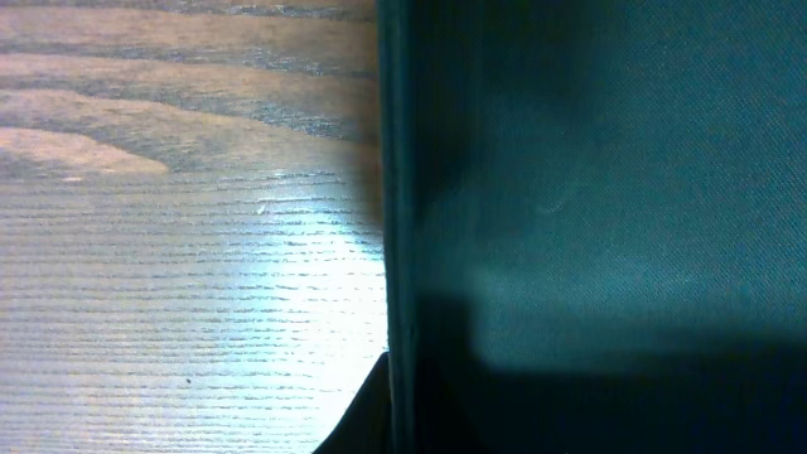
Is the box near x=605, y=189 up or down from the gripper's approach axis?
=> up
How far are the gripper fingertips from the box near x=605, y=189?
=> 7.8 cm
